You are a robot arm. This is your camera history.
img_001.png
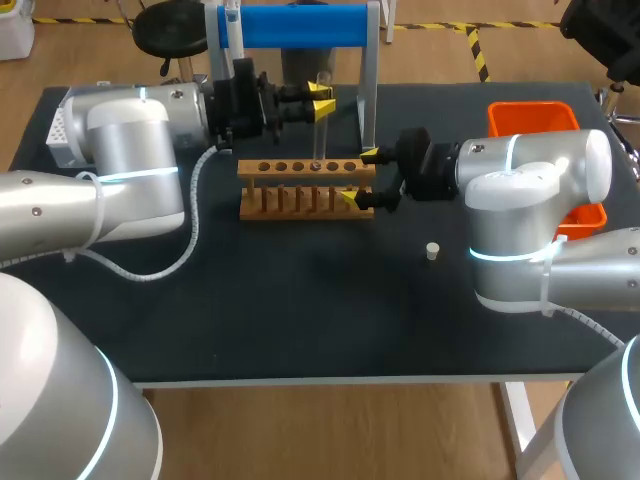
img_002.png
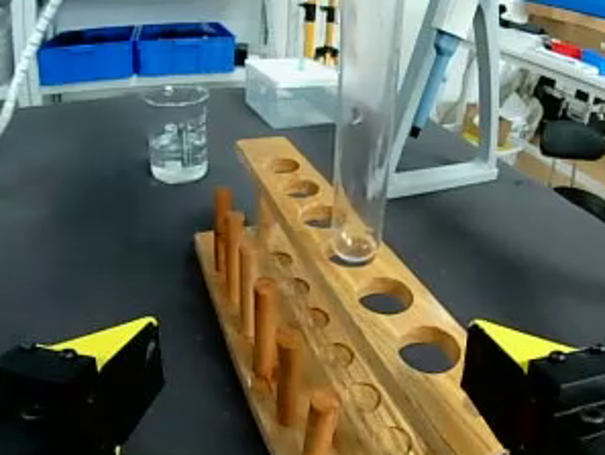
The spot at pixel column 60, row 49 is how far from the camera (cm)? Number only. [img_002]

139.4

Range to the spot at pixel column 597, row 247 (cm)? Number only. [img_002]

33.9

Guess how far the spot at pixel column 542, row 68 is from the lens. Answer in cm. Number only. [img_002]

162.2

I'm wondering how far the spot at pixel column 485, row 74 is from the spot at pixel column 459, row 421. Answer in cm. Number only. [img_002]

36.5

